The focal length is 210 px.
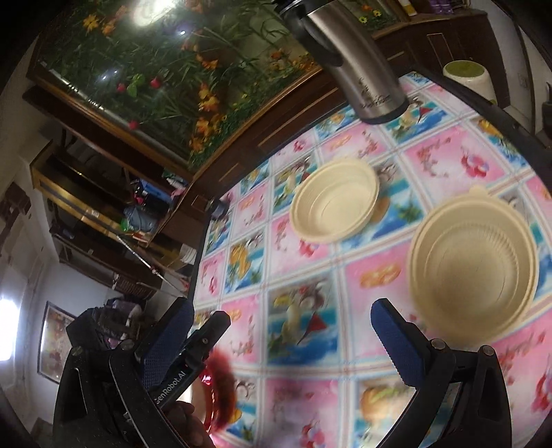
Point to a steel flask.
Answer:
[352,58]

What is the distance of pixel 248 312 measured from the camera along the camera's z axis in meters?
0.367

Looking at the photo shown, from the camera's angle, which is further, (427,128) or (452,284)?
(427,128)

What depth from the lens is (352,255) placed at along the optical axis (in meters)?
0.275

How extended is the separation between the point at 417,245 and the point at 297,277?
0.631 feet

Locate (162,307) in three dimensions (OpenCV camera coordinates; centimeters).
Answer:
(-191.4, 112.6, 288.5)

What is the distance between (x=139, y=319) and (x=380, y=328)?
348.3 cm

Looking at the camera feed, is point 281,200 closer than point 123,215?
Yes

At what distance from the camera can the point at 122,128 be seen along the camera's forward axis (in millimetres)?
1030

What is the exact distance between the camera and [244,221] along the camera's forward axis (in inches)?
20.82

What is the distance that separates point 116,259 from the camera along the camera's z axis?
2950 millimetres

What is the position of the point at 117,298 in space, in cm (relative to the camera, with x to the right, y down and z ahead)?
(-378.6, 140.8, 367.5)

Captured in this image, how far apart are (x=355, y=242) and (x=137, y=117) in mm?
1562

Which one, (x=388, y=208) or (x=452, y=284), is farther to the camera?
(x=388, y=208)

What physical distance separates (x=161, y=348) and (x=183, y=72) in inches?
53.55

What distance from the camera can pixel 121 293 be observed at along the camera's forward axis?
11.602 feet

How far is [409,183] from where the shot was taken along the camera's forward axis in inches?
10.06

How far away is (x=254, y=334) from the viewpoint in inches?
13.15
